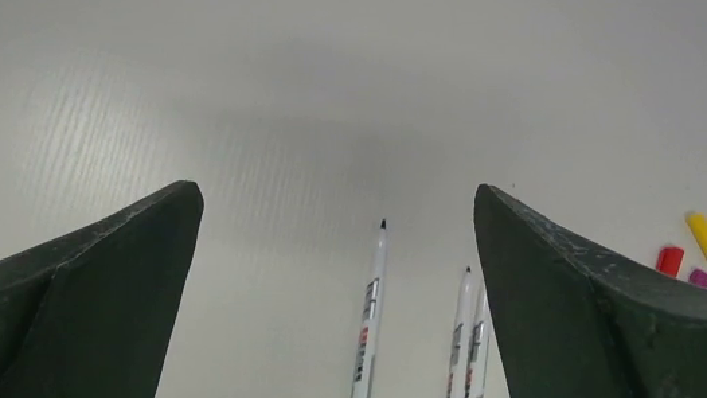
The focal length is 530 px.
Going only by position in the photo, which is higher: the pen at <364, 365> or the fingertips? In the photo, the fingertips appear higher than the pen at <364, 365>.
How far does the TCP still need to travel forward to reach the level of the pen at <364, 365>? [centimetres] 1.2 cm forward.
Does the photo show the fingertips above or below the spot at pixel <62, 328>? The fingertips appear above the spot at pixel <62, 328> in the photo.
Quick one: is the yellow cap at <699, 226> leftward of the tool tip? Nope.
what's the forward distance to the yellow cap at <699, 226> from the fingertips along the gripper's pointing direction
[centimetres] Around 12.8 cm to go.
